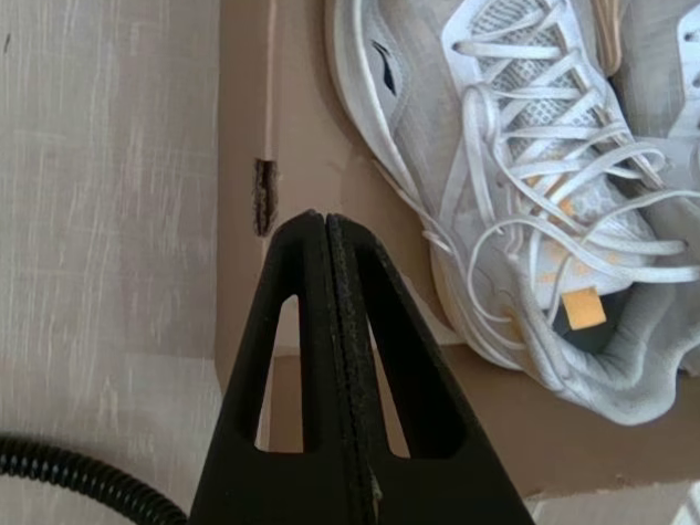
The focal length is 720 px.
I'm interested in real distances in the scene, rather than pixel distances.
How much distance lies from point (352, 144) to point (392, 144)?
2.6 centimetres

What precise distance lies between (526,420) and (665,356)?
0.211 ft

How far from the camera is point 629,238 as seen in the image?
31.0 centimetres

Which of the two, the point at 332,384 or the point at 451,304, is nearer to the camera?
the point at 332,384

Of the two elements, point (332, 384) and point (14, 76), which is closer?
point (332, 384)

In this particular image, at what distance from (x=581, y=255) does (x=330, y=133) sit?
11.8cm

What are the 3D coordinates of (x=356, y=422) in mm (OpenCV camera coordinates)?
(0, 20, 91)

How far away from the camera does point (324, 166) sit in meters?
0.32

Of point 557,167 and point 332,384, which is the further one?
point 557,167

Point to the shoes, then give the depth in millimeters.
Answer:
(549, 150), 296 millimeters

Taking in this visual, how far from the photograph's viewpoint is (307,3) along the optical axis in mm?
295

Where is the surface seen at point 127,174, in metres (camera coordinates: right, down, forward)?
(-0.122, -0.048, 0.376)

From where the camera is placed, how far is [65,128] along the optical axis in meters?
0.36

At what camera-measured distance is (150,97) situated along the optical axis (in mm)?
363

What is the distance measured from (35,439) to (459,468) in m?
0.41

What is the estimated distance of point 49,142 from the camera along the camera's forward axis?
358mm

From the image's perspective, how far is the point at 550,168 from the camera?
29.6cm

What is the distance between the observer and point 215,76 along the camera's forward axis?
369 millimetres
